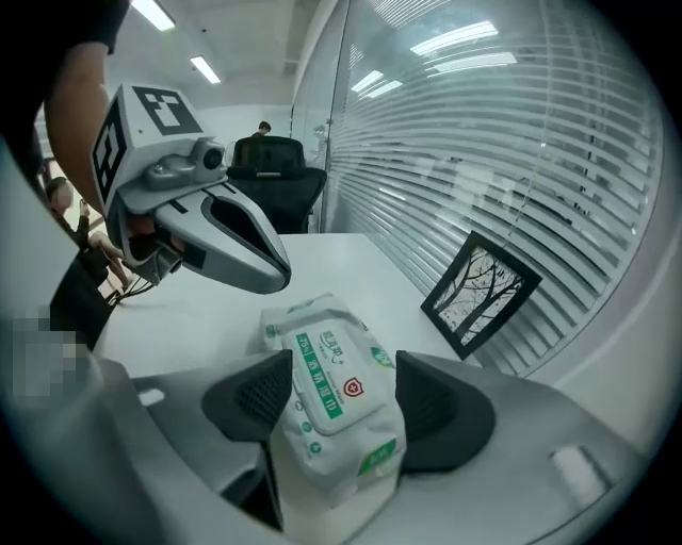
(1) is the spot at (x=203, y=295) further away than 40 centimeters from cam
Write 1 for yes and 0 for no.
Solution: 0
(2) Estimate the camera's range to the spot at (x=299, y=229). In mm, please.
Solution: around 1067 millimeters
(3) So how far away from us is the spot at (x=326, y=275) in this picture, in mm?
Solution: around 353 millimeters
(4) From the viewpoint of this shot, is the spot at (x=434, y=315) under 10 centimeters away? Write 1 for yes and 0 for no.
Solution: 0
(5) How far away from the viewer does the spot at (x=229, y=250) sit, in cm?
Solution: around 9.2 centimeters
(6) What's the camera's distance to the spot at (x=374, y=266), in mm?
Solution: around 408 millimeters
